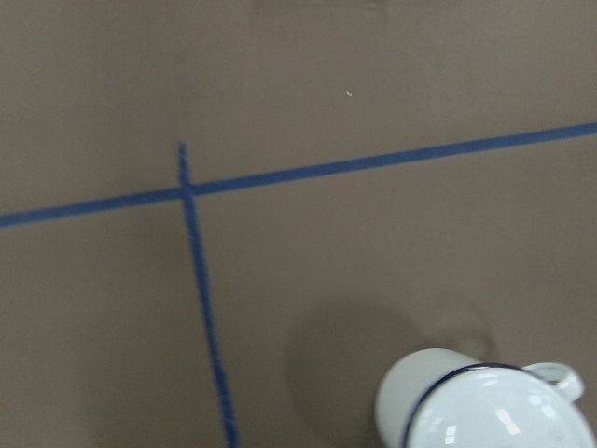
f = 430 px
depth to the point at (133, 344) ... 34.0 cm
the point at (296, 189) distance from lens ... 35.6 cm
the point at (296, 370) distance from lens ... 34.0 cm
